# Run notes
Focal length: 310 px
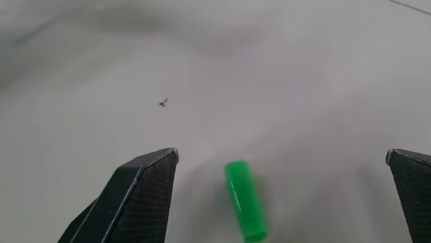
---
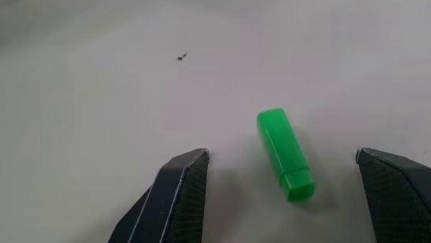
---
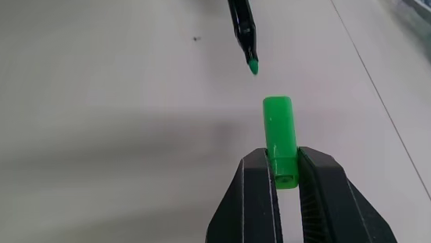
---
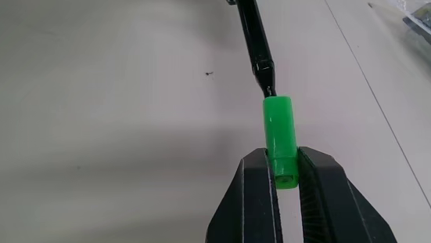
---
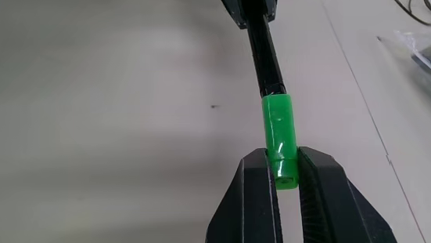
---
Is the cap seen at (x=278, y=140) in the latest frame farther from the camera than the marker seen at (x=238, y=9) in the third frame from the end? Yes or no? No.
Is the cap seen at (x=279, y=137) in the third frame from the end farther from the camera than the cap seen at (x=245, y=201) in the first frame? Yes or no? No.
